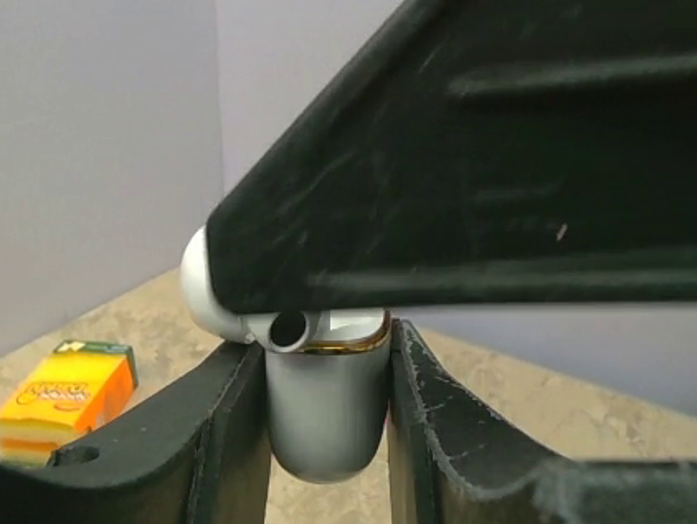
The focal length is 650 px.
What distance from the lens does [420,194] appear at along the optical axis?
0.07 m

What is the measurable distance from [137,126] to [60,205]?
13.2 centimetres

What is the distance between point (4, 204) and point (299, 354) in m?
0.64

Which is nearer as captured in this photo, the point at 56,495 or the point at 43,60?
the point at 56,495

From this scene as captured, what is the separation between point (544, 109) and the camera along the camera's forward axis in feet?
0.22

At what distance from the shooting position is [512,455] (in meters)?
0.07

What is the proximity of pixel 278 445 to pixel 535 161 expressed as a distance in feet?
0.23

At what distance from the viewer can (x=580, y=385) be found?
674 mm

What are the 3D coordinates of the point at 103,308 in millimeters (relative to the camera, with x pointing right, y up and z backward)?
(-292, -54, -779)

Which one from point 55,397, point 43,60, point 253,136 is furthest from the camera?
point 253,136

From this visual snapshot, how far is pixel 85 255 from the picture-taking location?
2.459 feet

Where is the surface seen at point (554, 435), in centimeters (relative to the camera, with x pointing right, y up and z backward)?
(19.3, -16.2, -60.6)

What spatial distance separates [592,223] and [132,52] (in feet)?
2.46

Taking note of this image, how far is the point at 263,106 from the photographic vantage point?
32.90 inches

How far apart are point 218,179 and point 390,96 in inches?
34.15

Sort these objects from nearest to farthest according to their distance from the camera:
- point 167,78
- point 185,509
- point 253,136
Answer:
point 185,509 → point 167,78 → point 253,136

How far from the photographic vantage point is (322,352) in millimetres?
106

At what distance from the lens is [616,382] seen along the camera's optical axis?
2.344 ft

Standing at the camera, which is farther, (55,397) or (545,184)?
(55,397)

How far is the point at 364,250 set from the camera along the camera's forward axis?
73mm

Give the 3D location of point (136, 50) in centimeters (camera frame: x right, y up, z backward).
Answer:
(-24.2, 24.1, -72.8)

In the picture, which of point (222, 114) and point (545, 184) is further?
point (222, 114)

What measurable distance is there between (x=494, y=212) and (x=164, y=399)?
5.5 cm
